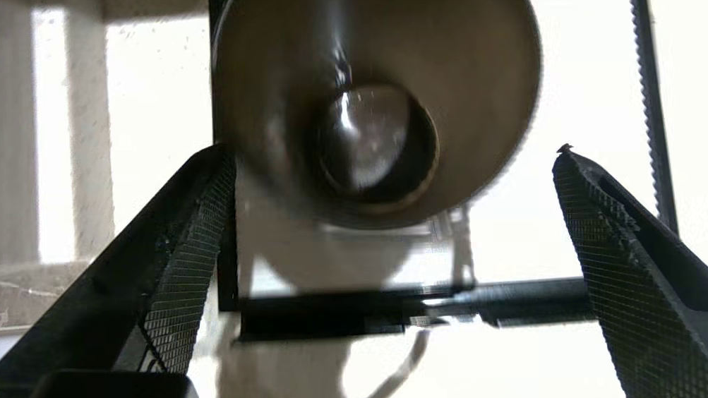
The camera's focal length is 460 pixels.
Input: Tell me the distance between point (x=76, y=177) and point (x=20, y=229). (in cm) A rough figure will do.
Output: Roughly 4 cm in a straight line.
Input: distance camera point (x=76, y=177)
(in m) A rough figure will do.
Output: Depth: 0.25 m.
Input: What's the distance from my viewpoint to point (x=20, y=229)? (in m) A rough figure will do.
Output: 0.23 m or so.
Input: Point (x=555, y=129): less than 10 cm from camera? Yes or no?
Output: no
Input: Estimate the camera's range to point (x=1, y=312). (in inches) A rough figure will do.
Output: Maybe 21 in.
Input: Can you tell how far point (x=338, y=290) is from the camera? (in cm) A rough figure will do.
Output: 21 cm, roughly.
